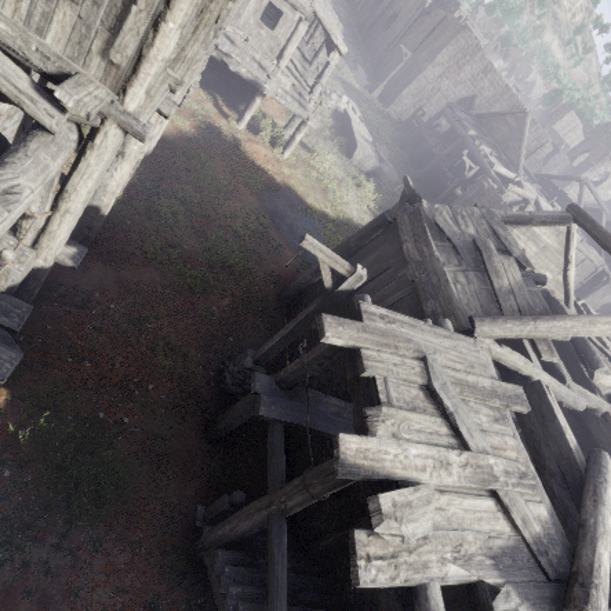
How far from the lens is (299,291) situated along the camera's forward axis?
14123 millimetres

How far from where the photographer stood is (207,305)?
493 inches

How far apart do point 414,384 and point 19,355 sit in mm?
5812

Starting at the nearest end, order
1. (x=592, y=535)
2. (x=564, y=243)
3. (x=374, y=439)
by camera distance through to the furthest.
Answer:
(x=374, y=439) < (x=592, y=535) < (x=564, y=243)

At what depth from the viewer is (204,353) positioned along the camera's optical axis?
37.7 feet

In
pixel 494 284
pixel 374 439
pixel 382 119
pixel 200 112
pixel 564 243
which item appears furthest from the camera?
pixel 382 119

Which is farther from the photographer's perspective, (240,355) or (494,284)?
(240,355)

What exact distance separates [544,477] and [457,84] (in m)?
39.1

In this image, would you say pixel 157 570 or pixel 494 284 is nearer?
pixel 157 570

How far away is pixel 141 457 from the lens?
9086mm

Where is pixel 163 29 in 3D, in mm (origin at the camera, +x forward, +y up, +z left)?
(5938, 3620, 1815)

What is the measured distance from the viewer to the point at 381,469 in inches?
202

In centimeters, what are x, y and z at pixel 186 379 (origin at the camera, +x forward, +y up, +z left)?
(1068, -170, 265)

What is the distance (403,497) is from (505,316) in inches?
203

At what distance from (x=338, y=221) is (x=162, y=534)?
1525 centimetres

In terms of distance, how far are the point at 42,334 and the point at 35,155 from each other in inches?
173

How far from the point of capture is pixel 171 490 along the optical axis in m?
9.06

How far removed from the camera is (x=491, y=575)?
16.1 ft

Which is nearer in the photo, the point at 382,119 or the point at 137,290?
the point at 137,290

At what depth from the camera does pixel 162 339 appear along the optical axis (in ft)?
36.0

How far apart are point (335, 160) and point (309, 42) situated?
8577 mm

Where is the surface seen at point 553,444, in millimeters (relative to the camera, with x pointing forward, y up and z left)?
(8456, -2812, -5043)

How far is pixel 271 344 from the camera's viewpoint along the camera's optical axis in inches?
406
